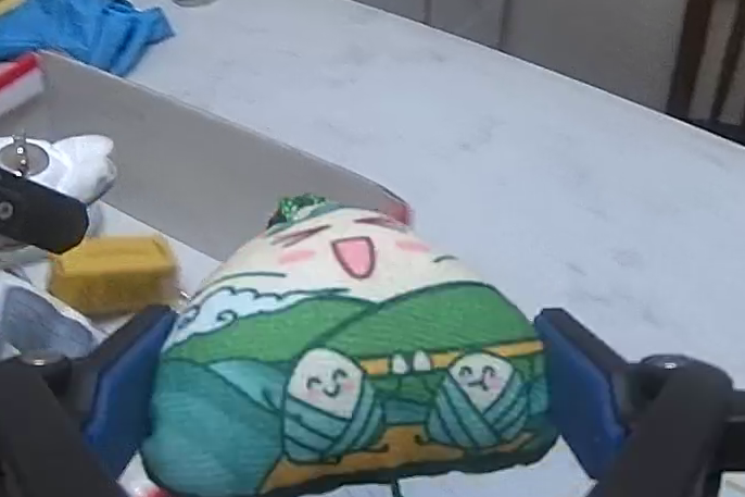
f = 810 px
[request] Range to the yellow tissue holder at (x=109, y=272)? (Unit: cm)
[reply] Around 43.8 cm.
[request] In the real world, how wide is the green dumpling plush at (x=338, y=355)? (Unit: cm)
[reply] Best guess: 5.9 cm.
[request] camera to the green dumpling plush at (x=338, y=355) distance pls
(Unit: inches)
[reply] Roughly 4.5 in.
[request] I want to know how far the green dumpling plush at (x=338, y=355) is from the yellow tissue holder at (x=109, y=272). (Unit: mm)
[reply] roughly 354 mm
